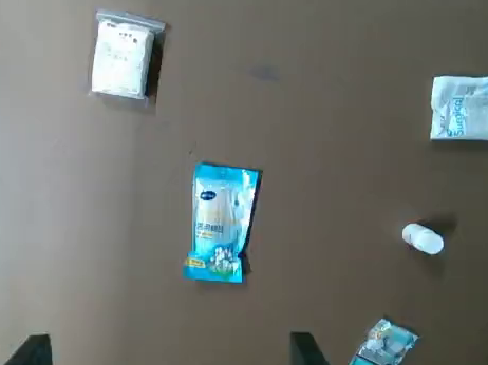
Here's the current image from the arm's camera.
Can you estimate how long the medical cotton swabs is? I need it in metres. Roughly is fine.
0.17 metres

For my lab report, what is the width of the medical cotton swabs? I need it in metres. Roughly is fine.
0.09 metres

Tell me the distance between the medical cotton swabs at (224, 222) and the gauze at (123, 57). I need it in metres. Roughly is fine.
0.27 metres

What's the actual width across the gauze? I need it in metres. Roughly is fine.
0.09 metres

